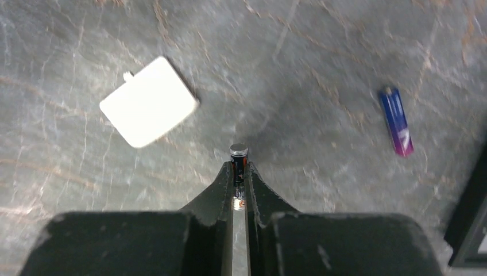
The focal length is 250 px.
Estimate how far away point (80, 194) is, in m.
0.168
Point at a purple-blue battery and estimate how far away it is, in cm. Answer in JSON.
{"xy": [389, 96], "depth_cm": 14.0}
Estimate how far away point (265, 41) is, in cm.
13.5
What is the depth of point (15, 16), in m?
0.127
